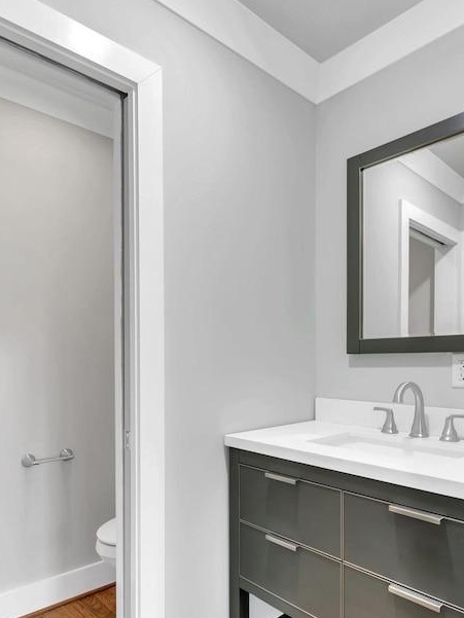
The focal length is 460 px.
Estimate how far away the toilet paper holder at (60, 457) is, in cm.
218.9
